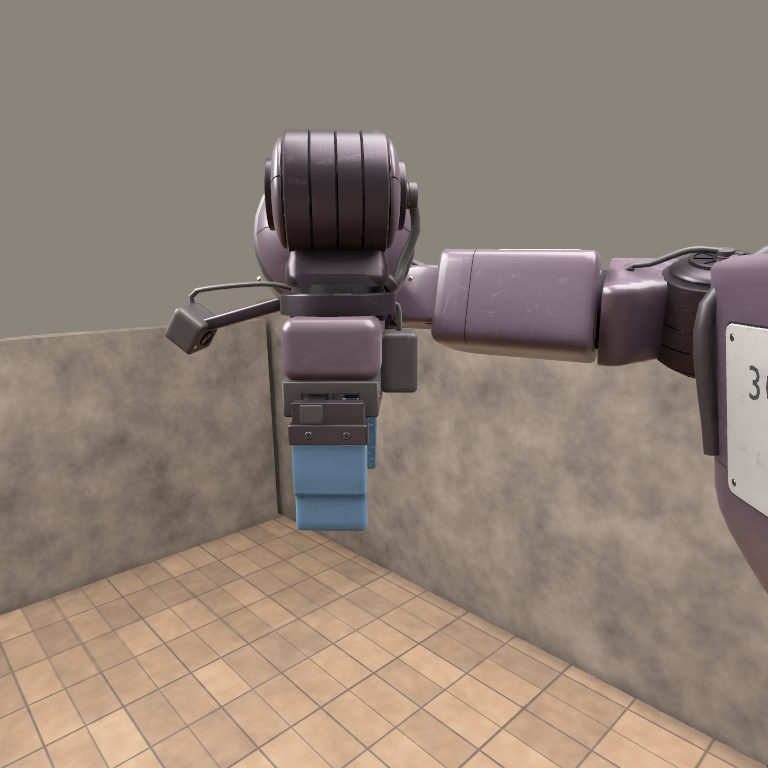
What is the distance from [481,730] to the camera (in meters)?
1.652

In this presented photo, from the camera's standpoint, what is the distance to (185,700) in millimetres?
1800

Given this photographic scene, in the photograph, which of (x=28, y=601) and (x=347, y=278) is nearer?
(x=347, y=278)

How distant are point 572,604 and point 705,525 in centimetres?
54.7

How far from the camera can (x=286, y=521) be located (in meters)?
3.112

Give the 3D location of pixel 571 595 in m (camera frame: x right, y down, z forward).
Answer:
(0.620, 0.699, 1.876)

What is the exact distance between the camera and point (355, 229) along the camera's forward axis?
0.312m

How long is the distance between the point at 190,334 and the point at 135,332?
2387 mm

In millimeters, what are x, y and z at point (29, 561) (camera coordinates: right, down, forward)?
(-1464, 733, 2344)

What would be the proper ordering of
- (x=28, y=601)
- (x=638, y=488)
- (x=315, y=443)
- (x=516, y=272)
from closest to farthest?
1. (x=315, y=443)
2. (x=516, y=272)
3. (x=638, y=488)
4. (x=28, y=601)

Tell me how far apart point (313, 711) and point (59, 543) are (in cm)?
138.3

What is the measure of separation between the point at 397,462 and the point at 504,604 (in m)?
0.695

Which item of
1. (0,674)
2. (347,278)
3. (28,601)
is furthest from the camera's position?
(28,601)

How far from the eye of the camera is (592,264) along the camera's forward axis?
0.550 m

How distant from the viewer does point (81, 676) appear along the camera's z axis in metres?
1.923

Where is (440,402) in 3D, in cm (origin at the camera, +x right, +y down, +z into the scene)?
(21.7, 7.1, 218.2)

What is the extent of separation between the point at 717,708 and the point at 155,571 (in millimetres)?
2231

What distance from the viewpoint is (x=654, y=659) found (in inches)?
66.79

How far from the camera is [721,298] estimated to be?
16.95 inches

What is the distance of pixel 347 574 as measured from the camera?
254.0 cm

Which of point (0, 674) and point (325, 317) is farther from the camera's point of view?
point (0, 674)

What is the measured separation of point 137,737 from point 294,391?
182.6 cm

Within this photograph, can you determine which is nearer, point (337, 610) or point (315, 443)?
point (315, 443)
